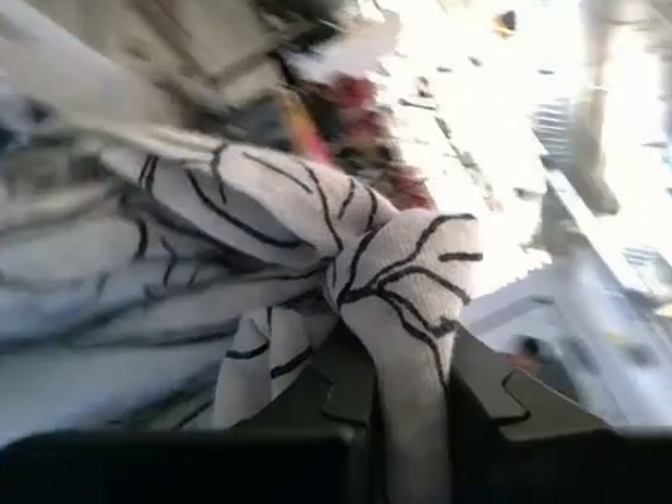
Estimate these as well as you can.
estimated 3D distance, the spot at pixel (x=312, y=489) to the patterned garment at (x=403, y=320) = 48 mm
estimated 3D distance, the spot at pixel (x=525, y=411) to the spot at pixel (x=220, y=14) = 3963 mm
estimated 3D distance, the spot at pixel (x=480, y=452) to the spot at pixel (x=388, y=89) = 4126 mm
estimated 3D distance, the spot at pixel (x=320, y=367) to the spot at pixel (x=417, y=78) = 4123 mm
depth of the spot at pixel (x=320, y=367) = 74 mm
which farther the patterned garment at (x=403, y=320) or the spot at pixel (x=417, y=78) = the spot at pixel (x=417, y=78)
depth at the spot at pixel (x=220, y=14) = 3508 mm
